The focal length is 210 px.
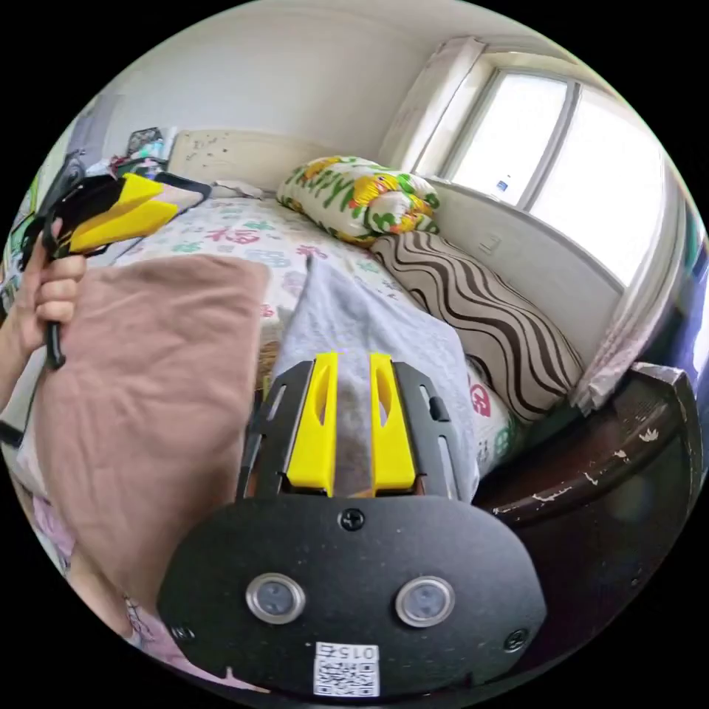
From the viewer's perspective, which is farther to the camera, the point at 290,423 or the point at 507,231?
the point at 507,231

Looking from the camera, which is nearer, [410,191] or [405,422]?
[405,422]

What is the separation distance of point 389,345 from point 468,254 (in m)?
0.921

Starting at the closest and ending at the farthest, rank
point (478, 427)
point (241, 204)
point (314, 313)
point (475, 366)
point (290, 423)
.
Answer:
1. point (290, 423)
2. point (314, 313)
3. point (478, 427)
4. point (475, 366)
5. point (241, 204)

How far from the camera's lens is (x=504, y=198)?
70.6cm

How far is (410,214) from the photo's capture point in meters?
0.824

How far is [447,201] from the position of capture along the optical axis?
88.4 cm

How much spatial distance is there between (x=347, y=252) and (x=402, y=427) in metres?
0.911

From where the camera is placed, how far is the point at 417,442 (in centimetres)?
6.9

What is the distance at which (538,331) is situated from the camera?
0.463 meters

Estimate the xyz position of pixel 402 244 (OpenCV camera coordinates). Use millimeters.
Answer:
(195, -486, 802)

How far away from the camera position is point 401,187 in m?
0.768

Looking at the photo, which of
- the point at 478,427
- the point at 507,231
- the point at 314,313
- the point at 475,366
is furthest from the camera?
the point at 507,231

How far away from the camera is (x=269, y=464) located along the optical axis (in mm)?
61

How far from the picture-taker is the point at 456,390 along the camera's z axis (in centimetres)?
27.1

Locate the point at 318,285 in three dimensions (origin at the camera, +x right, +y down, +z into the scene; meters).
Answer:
(-0.051, -0.097, 0.264)

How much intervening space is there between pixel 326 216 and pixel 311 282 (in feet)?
2.867

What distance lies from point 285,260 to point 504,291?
73.1cm

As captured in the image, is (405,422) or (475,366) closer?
(405,422)

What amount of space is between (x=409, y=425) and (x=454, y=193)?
129.3cm

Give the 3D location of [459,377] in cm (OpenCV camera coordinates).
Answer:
(15.5, 2.7, 29.4)

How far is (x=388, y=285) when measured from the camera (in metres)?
0.735

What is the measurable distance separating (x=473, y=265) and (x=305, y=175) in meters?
1.131
